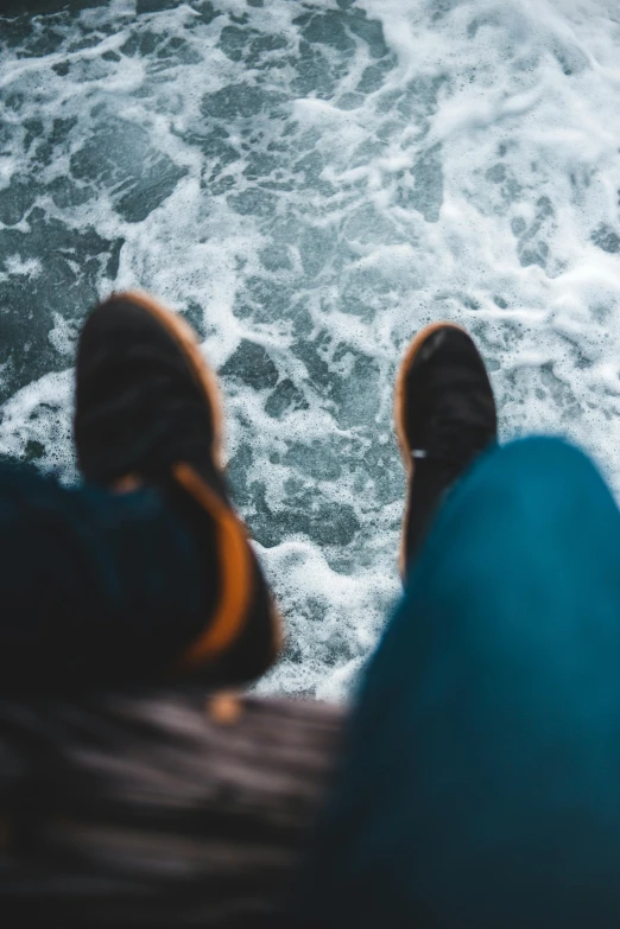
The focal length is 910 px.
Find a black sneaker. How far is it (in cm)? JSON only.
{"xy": [177, 459], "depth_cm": 58.3}
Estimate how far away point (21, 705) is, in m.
0.43
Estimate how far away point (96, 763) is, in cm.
42.1
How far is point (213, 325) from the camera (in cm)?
86.1
